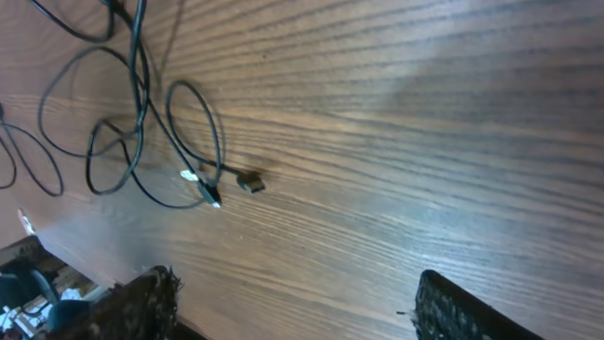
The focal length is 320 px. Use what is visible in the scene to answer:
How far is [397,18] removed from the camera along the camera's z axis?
15.7 centimetres

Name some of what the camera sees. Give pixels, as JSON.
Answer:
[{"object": "cables", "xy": [139, 122]}]

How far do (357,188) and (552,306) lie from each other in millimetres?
127

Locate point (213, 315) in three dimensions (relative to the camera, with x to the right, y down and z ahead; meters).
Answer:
(-0.120, 0.198, 0.426)

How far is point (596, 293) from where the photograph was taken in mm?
162

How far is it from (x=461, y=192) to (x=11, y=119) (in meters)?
0.704

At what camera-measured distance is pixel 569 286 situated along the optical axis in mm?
167

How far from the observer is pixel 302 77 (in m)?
0.200

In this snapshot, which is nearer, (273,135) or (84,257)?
(273,135)

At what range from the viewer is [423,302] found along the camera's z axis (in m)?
0.092

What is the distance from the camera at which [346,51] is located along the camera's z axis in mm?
178

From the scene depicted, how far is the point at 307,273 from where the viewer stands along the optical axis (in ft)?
0.918

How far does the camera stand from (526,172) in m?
0.155

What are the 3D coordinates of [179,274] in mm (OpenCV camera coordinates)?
(-167, 143, 429)

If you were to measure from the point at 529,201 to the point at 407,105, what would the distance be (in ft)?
0.259

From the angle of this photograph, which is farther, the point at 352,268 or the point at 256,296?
the point at 256,296

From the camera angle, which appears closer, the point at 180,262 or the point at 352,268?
the point at 352,268

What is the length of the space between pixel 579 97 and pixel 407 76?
0.239ft
